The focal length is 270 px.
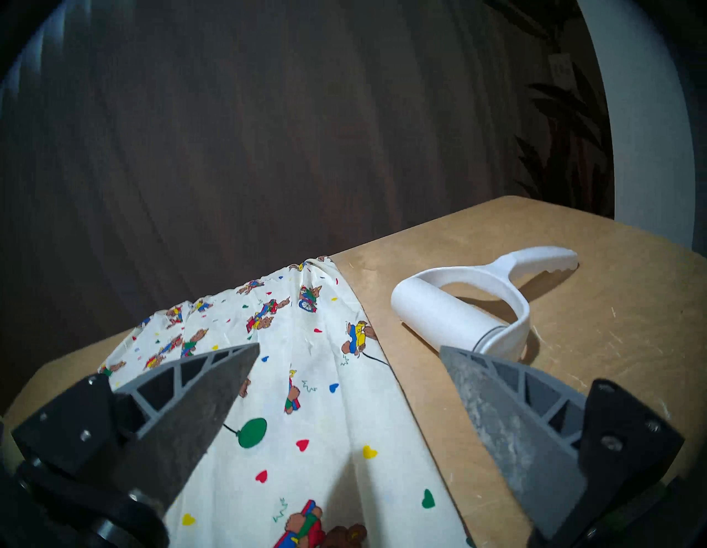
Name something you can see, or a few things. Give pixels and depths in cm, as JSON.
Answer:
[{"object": "white lint roller", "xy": [440, 311], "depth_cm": 19.8}]

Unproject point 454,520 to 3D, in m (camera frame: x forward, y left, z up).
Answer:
(0.105, -0.049, -0.117)

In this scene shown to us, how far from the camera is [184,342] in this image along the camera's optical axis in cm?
32.9

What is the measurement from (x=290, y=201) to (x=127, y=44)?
94.1cm

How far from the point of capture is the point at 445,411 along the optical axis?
0.553 feet

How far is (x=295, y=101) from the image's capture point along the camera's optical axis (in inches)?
36.46

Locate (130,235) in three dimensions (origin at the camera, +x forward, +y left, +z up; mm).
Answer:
(1003, 908, 151)

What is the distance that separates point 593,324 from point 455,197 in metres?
1.004

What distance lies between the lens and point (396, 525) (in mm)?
111

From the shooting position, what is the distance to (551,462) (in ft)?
0.160

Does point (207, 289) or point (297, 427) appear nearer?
point (297, 427)

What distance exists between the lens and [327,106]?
93.6 centimetres

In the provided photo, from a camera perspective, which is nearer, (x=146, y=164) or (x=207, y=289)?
(x=146, y=164)

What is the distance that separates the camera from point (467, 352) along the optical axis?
9.3 cm

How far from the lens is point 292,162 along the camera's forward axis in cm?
101.2

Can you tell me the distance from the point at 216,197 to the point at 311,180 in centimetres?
38.0

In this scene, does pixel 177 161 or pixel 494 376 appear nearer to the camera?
pixel 494 376

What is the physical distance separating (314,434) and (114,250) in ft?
4.294
